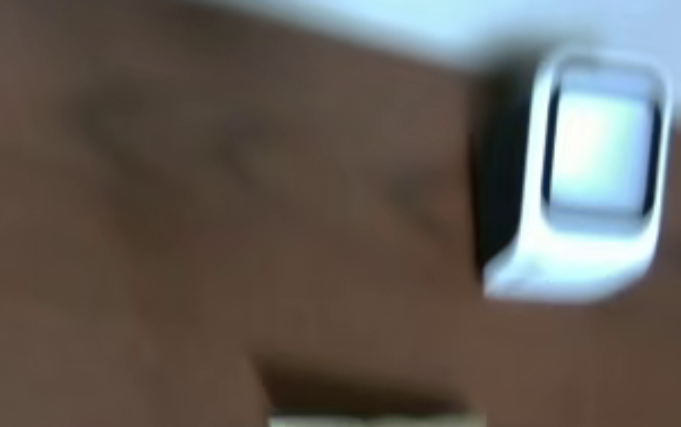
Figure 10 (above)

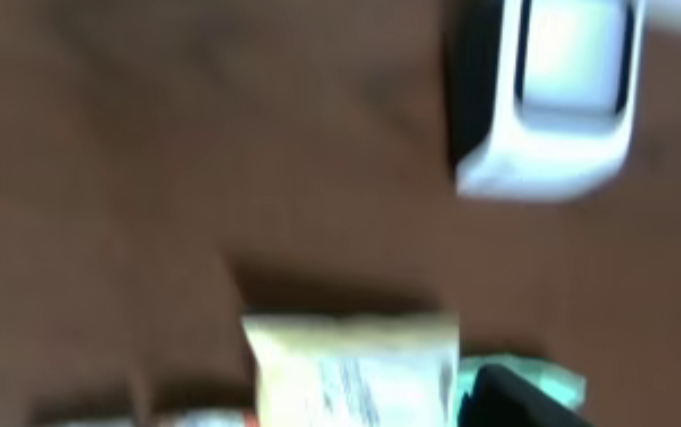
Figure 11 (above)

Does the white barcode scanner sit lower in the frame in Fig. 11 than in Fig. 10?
No
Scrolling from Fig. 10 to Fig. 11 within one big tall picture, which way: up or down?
Down
